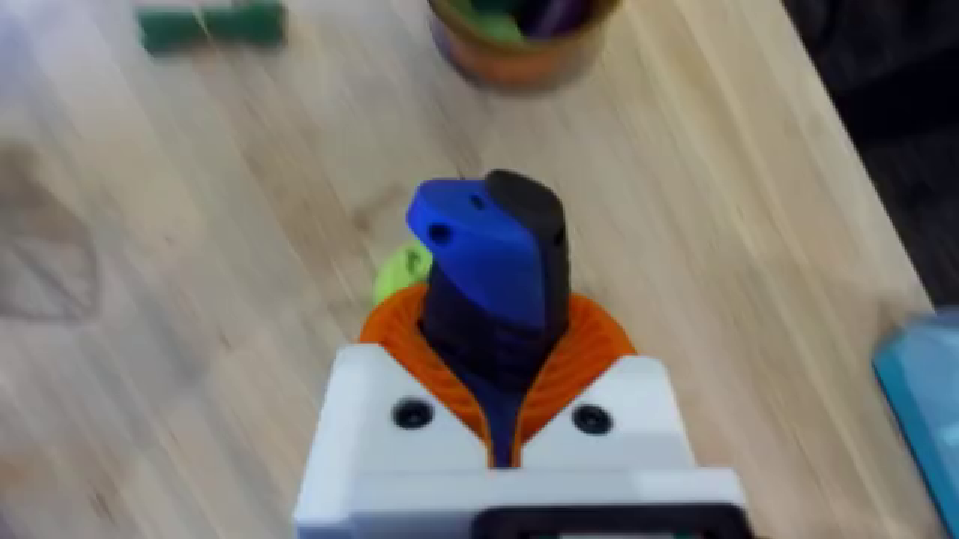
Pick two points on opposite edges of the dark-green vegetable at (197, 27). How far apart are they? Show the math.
Real span ~ 10.3 cm
Edge pixels: (141, 31), (284, 23)
Apparent span = sqrt((284 - 141)**2 + (31 - 23)**2) = 143 px
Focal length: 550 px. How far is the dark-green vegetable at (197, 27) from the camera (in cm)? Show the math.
Depth = focal length * real span / apparent span = 550 * 10.3 / 143 = 39.6 cm
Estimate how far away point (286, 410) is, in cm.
42.5
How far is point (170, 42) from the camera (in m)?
0.41
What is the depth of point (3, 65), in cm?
40.1
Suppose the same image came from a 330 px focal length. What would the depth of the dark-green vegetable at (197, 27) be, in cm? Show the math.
Depth = focal length * real span / apparent span = 330 * 10.3 / 143 = 23.8 cm
